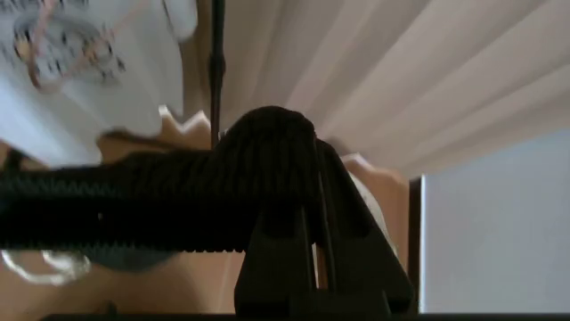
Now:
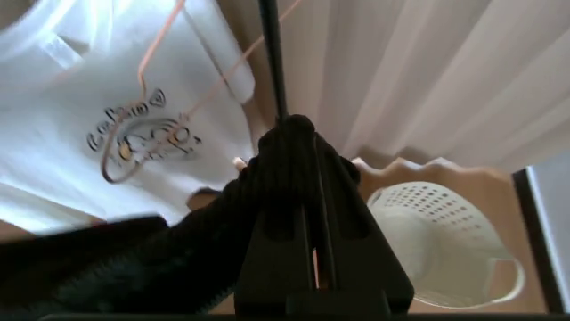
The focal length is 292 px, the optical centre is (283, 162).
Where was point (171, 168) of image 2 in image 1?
[81, 90]
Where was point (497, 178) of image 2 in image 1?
[399, 183]
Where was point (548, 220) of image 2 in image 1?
[428, 224]
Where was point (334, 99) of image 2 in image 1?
[275, 66]
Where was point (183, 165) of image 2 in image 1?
[98, 91]
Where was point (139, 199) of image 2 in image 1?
[32, 112]
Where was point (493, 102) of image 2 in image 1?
[411, 109]
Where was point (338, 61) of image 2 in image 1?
[287, 26]
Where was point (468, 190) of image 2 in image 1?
[374, 188]
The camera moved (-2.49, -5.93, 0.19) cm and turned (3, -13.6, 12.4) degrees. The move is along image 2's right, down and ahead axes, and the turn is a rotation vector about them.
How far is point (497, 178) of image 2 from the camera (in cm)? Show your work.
Match in image 1: (399, 183)
Lens distortion: small
Without the rotation = (399, 183) rotated by (-3, 13.6, -12.4) degrees = (493, 165)
Disparity in y = 165 - 178 = -13 px
Pixels from centre = 165 - 162 = 3 px
Depth = (focal length × move down - pixels from centre × move ahead) / disparity = (292 × (-5.93) - 3 × 0.19) / (-13) = (-1731.56 - 0.57) / (-13) = -1732.13 / (-13) = 133.2 cm
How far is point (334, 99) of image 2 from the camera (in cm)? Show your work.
Match in image 1: (275, 66)
Lens distortion: small
Without the rotation = (275, 66) rotated by (-3, 13.6, -12.4) degrees = (325, 78)
Disparity in y = 78 - 99 = -21 px
Pixels from centre = 78 - 162 = -84 px
Depth = (focal length × move down - pixels from centre × move ahead) / disparity = (292 × (-5.93) - (-84) × 0.19) / (-21) = (-1731.56 - (-15.96)) / (-21) = -1715.6 / (-21) = 81.7 cm
